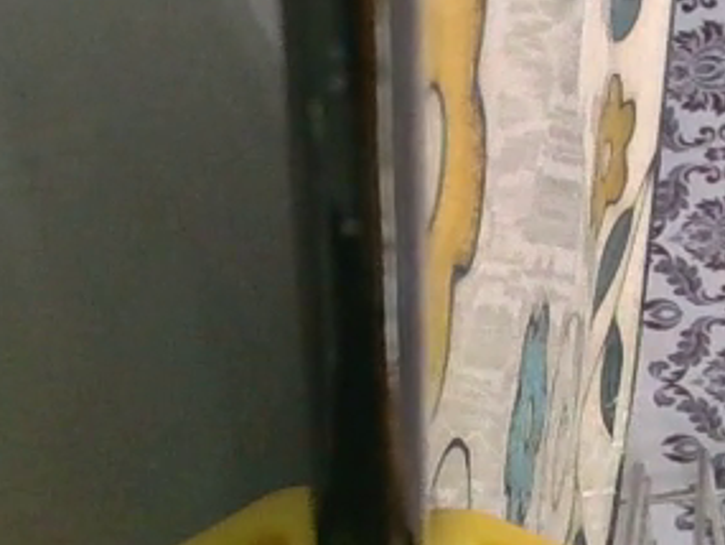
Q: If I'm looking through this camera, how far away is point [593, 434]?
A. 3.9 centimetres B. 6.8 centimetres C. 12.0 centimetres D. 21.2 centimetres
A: D.
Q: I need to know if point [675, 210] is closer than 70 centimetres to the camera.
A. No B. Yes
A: B.
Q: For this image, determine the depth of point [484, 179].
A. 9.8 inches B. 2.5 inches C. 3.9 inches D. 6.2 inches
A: C.
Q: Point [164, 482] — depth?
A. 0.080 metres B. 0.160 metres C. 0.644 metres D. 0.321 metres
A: B.
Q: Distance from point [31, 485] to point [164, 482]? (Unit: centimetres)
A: 2.9 centimetres
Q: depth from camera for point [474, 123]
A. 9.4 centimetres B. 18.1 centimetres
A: A.
